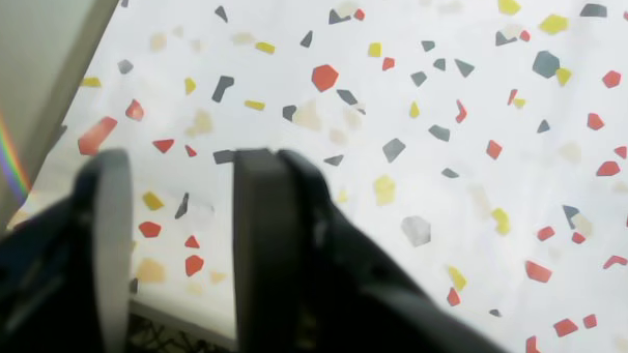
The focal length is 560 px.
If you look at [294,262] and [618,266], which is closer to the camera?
[294,262]

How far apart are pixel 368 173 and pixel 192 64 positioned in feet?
0.32

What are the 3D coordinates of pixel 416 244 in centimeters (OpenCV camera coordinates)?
(4.5, 3.2, 27.4)

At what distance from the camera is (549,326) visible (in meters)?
0.28

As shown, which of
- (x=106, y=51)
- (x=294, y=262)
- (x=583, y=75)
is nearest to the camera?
(x=294, y=262)

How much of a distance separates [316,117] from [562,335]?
0.15 meters

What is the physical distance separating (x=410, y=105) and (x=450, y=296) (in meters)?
0.09

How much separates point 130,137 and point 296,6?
10.8 centimetres

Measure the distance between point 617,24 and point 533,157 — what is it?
90mm

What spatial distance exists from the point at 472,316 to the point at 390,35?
141mm

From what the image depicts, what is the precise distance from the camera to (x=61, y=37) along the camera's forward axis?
25.6cm

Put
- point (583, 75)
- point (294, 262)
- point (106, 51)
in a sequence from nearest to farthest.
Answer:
point (294, 262) → point (106, 51) → point (583, 75)

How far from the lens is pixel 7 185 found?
231 mm

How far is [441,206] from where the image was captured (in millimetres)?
282

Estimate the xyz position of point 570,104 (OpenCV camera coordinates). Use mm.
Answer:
(122, -35, 314)

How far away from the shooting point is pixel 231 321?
9.02 inches

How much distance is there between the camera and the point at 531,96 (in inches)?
12.21

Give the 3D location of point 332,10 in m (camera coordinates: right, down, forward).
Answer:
(0.007, -0.082, 0.296)

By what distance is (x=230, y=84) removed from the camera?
0.27 metres

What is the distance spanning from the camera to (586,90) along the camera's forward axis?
318 mm

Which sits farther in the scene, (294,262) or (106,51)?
(106,51)

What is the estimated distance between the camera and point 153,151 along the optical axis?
0.815 feet

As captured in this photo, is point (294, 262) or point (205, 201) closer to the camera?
point (294, 262)
